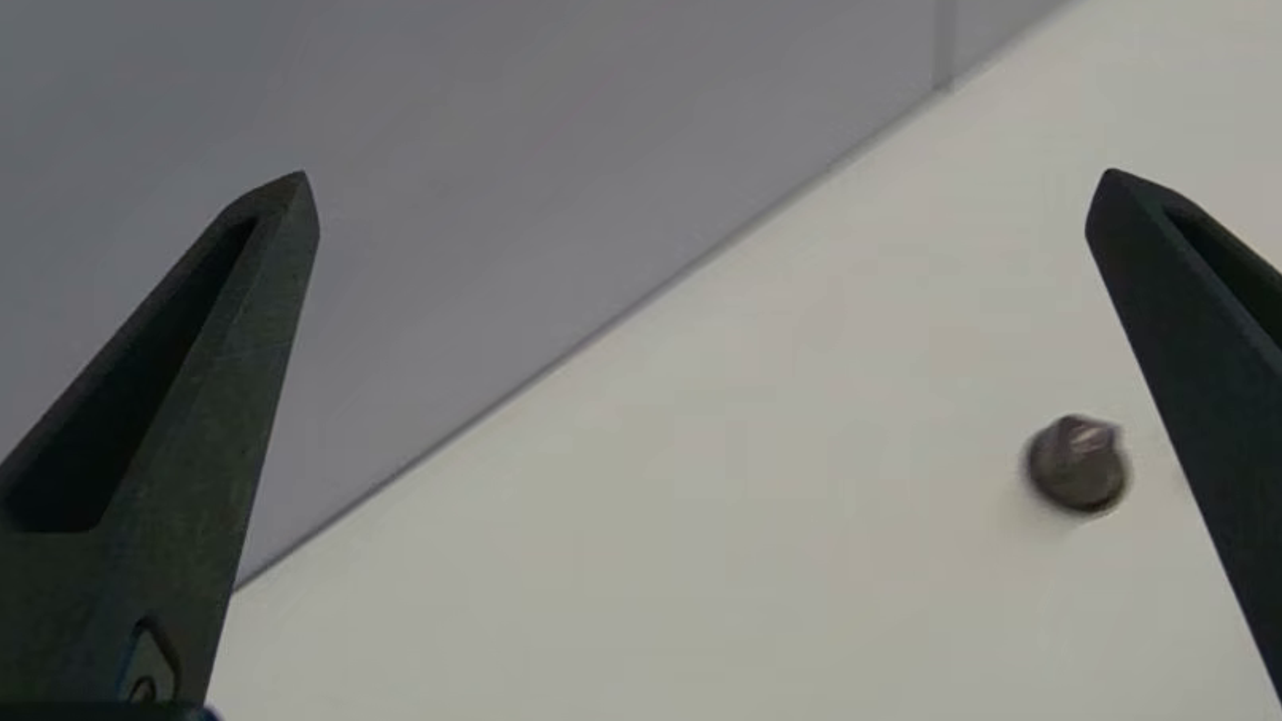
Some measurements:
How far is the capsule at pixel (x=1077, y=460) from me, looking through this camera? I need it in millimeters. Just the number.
355
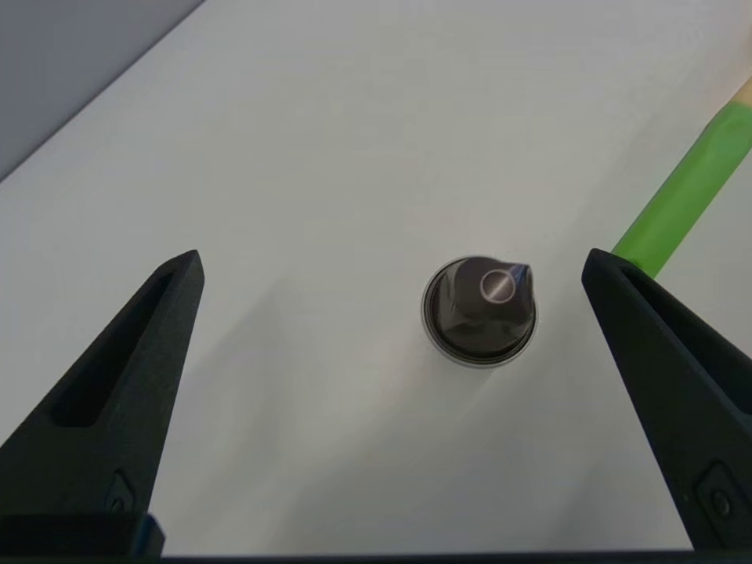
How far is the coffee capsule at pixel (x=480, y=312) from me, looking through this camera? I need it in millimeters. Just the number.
141
